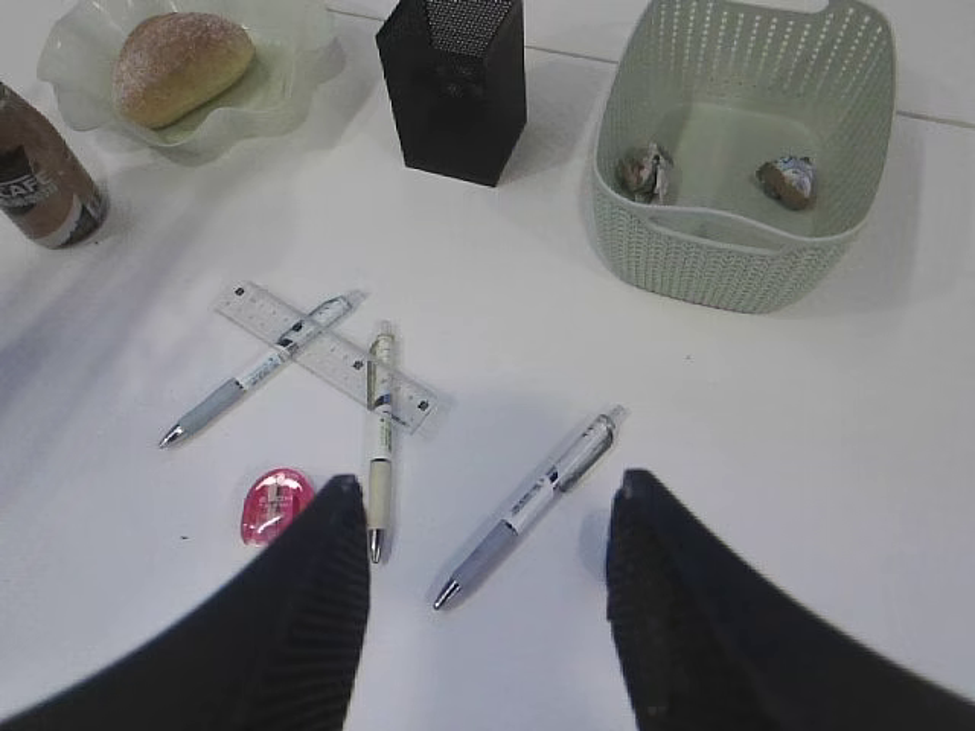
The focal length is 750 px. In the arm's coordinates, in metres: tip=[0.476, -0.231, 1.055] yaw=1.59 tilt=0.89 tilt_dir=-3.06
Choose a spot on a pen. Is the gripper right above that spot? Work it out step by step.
Pen: pixel (567, 471)
Where the gripper would land: (518, 641)
Error right in the image ≈ 0.031 m
Error up in the image ≈ 0.085 m
Image right, in the arm's axes = (cos(yaw), sin(yaw)) = (cos(1.59), sin(1.59)) = (-0.019, 1.000)
Image up, in the arm's axes = (-sin(yaw), cos(yaw)) = (-1.000, -0.019)
Move = error right × image right + error up × image up = 0.031 × (-0.019, 1.000) + 0.085 × (-1.000, -0.019) = (-0.086, 0.029) m
Target = tip + move = (0.476, -0.231) + (-0.086, 0.029) = (0.390, -0.202) m
Distance to move = √((-0.086)² + 0.029²) = 0.091 m
Lined up (within 0.02 m)? 0.091 ≥ 0.02, so no
